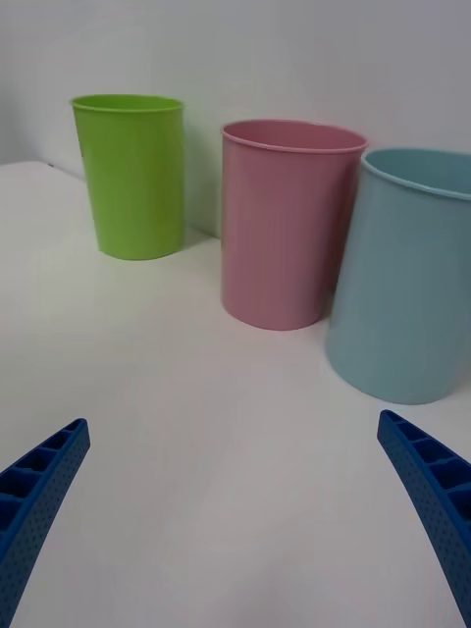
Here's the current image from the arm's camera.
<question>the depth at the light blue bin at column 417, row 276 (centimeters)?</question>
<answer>Roughly 31.2 centimeters</answer>
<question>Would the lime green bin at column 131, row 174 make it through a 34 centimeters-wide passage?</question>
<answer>Yes</answer>
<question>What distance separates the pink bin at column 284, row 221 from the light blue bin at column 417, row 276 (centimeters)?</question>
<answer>Roughly 15.1 centimeters</answer>
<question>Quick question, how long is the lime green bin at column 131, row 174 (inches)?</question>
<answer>Roughly 10.6 inches</answer>
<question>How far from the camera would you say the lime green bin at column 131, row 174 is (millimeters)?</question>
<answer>Roughly 544 millimeters</answer>
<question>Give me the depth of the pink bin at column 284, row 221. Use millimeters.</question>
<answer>Roughly 406 millimeters</answer>
